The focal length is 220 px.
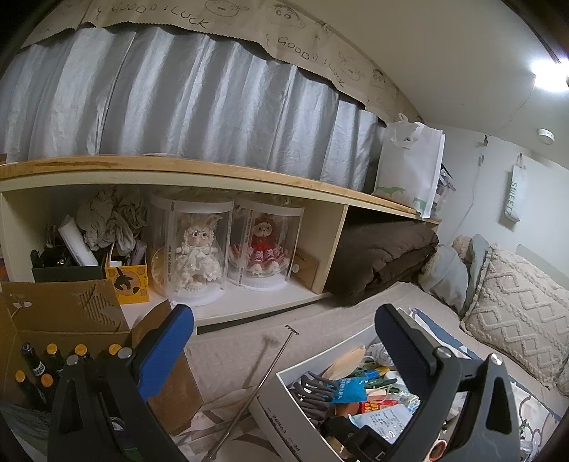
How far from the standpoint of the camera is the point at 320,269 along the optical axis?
0.555m

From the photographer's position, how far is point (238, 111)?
551 millimetres

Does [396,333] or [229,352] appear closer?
[396,333]

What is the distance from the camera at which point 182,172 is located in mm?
266

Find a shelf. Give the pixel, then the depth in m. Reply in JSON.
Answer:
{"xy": [249, 302], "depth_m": 0.475}

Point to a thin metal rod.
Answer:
(260, 384)

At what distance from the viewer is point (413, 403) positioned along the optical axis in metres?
0.233

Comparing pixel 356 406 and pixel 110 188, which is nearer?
pixel 356 406

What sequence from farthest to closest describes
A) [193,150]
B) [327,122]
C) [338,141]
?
[338,141] > [327,122] > [193,150]

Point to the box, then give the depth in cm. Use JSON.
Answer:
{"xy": [285, 409], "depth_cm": 17.2}

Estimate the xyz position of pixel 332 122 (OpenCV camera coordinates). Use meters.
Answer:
(0.199, -0.481, 0.753)

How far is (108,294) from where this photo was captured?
0.821 ft

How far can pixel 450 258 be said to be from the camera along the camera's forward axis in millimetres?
730

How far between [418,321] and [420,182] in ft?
1.773

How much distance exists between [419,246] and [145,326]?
87.1cm

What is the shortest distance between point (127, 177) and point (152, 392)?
0.263 meters

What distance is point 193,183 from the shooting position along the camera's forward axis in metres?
0.282

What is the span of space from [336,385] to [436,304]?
76.4 cm

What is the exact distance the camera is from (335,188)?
44.2 cm

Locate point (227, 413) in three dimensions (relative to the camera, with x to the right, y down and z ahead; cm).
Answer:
(-7.1, 22.3, 21.8)

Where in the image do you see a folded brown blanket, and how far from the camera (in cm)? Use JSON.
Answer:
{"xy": [381, 252], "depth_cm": 55.1}
